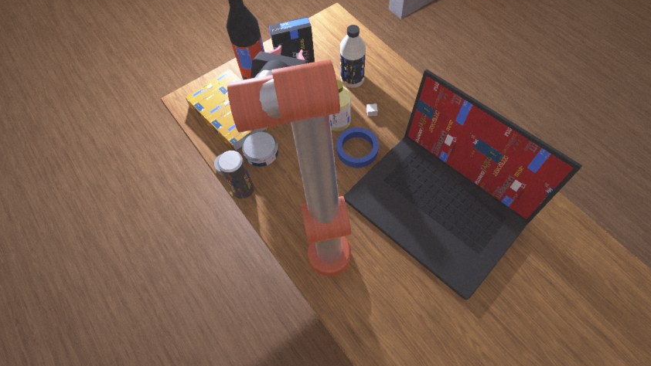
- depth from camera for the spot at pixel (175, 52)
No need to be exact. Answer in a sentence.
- The spot at pixel (175, 52) sits about 2109mm away.
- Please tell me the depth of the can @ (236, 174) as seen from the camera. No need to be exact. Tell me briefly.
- Looks like 888mm.
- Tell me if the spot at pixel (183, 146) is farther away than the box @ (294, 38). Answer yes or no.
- yes
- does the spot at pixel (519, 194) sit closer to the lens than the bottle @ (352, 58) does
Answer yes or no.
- yes
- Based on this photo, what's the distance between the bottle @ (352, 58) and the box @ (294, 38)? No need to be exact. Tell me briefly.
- Roughly 155mm in a straight line.
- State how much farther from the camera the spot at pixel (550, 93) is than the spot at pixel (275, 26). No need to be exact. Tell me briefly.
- 849mm.
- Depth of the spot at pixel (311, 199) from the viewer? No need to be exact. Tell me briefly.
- About 664mm from the camera.
